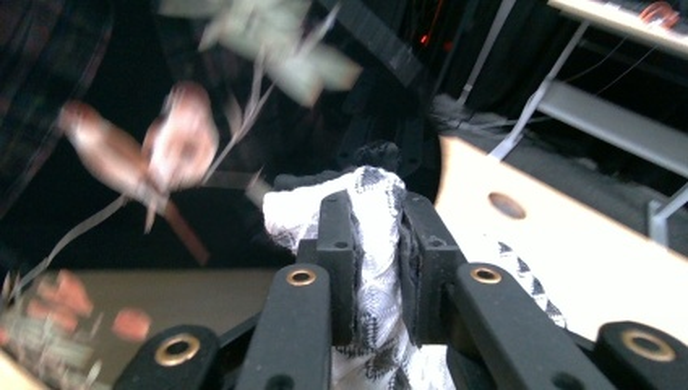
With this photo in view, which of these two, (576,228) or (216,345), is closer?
(216,345)

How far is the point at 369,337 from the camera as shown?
84 mm

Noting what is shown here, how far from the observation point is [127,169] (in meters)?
0.12

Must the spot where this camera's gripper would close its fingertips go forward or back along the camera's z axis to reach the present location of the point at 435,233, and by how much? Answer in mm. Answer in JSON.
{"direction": "back", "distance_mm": 32}

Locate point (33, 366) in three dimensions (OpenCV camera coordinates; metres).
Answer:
(-0.153, 0.085, 0.174)

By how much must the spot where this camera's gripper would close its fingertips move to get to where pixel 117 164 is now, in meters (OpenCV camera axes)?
(-0.085, -0.017, 0.005)

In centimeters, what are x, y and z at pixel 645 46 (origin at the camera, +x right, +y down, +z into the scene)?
(131.6, -64.8, 153.0)

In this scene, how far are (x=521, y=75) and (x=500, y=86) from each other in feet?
0.40

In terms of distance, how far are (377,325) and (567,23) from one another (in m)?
2.09

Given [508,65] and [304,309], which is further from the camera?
[508,65]

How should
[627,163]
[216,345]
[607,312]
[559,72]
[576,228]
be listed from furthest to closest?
[627,163] → [559,72] → [576,228] → [607,312] → [216,345]

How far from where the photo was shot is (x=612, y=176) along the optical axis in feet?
6.26

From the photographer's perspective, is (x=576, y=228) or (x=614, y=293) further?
(x=576, y=228)

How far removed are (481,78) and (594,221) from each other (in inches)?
70.42

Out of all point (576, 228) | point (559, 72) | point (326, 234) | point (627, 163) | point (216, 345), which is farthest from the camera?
point (627, 163)

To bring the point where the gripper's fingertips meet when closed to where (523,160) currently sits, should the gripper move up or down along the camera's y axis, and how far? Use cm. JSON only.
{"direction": "up", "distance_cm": 19.0}

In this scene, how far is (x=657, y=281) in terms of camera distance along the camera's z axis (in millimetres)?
367

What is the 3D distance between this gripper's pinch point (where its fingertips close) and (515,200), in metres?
0.36

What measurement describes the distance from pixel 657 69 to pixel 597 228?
1.68m

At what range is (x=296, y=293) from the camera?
6.3cm

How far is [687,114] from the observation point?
158.2cm

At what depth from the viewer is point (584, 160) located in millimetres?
1930

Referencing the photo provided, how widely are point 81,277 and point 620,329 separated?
0.17 meters

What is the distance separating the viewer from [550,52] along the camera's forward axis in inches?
69.38

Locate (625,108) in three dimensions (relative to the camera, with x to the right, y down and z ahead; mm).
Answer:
(1349, -416, 1673)

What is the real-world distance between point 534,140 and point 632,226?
2.117 ft

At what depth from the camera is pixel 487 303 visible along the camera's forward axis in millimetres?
60
